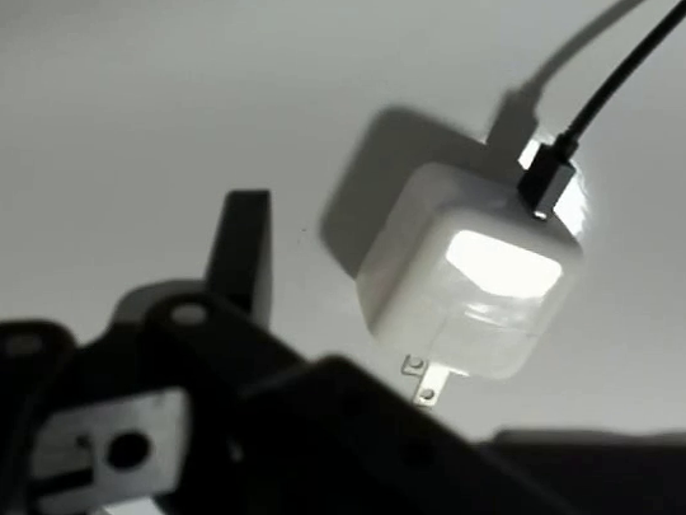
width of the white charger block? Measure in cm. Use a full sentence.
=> From the image, the width of the white charger block is estimated at 4.9 cm.
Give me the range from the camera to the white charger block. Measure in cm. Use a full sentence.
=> The depth at the white charger block is 22.9 cm.
